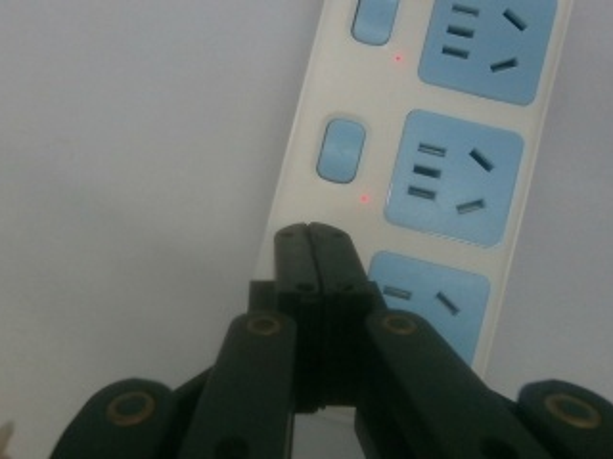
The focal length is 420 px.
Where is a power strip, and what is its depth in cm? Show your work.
Position in the image: (443, 144)
Edges: (292, 132), (527, 187)
Span in pixels = sqrt((527 - 292)^2 + (187 - 132)^2) = 241 px
True span: about 6.9 cm
Depth = focal length * true span / span in pixels = 420 * 6.9 / 241 = 12.0 cm
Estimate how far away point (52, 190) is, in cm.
15.3
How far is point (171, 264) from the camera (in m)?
0.151
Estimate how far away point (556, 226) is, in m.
0.146
